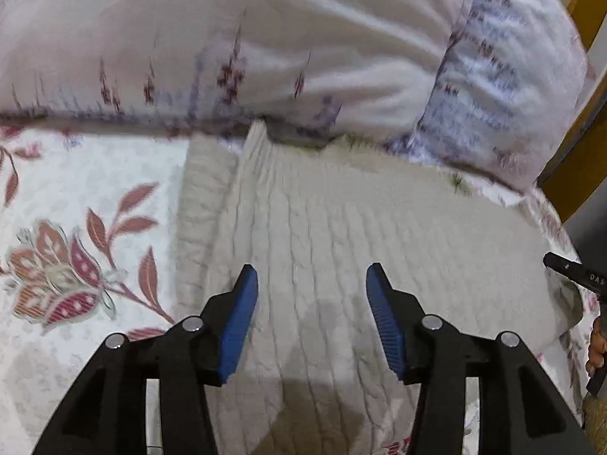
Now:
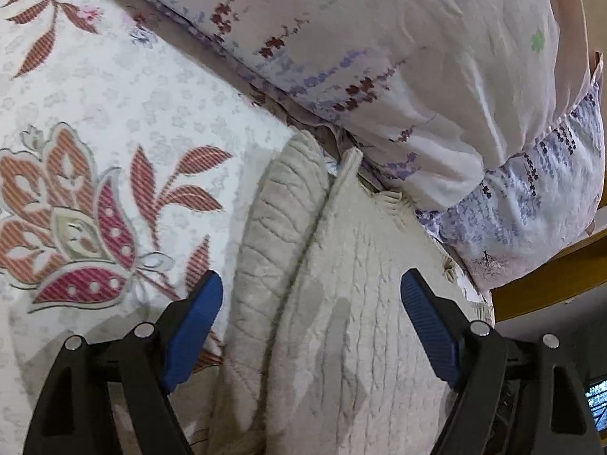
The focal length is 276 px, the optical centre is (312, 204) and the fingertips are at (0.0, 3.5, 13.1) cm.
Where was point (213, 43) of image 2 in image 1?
[122, 117]
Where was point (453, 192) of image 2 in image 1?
[400, 108]
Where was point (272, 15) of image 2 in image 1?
[133, 73]
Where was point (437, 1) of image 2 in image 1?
out of view
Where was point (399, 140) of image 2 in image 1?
[296, 93]
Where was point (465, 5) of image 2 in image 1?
out of view
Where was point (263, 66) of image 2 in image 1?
[158, 110]
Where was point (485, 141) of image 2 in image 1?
[386, 41]
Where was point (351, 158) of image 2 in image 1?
[252, 132]
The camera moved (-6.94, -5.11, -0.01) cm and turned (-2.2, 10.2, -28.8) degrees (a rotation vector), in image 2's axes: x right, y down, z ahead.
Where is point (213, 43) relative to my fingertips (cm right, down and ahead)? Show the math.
Same point in image 1: (122, 117)
Lens distortion: too large to triangulate
Depth by eye ≈ 15.6 cm
Right of the camera ≈ -6.7 cm
Down from the camera ≈ -11.0 cm
From the fingertips = (right, down, depth) − fingertips = (-6.7, -11.0, 15.6) − (0.0, 3.5, 13.1) = (-6.7, -14.5, 2.5) cm
Between the fingers? no
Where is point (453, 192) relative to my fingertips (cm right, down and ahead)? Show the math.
Same point in image 1: (400, 108)
Lens distortion: too large to triangulate
Depth by eye ≈ 27.0 cm
Right of the camera ≈ 15.3 cm
Down from the camera ≈ -1.2 cm
From the fingertips = (right, down, depth) − fingertips = (15.3, -1.2, 27.0) − (0.0, 3.5, 13.1) = (15.3, -4.7, 13.9) cm
Between the fingers? no
